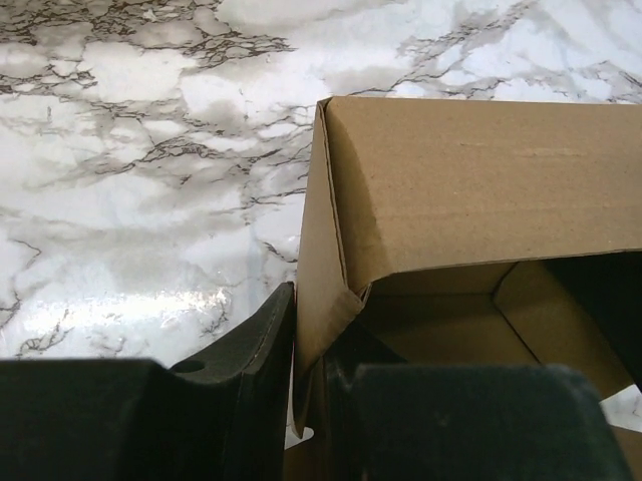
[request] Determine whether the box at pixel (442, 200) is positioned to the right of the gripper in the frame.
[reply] yes
